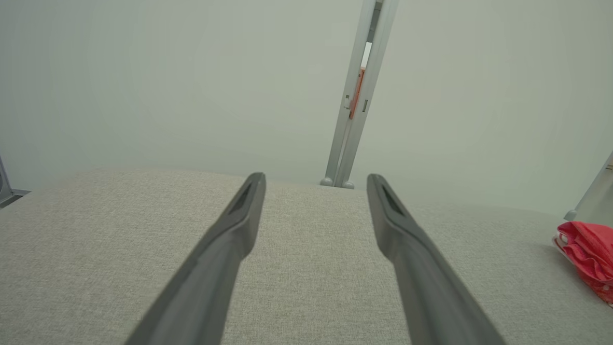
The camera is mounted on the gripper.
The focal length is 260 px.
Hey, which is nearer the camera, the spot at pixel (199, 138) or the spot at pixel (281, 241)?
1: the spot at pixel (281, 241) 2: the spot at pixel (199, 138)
1

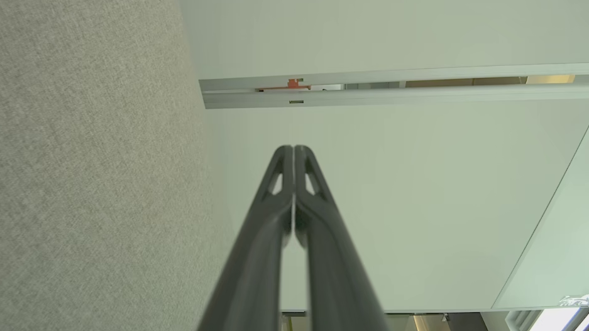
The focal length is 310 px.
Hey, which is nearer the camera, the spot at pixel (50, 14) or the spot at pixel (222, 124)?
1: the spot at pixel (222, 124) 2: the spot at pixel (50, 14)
2

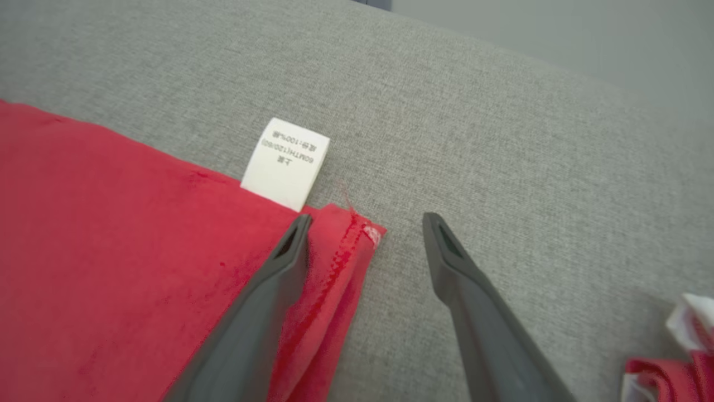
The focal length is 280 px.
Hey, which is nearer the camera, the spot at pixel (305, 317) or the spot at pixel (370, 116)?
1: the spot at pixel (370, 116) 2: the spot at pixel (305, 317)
2

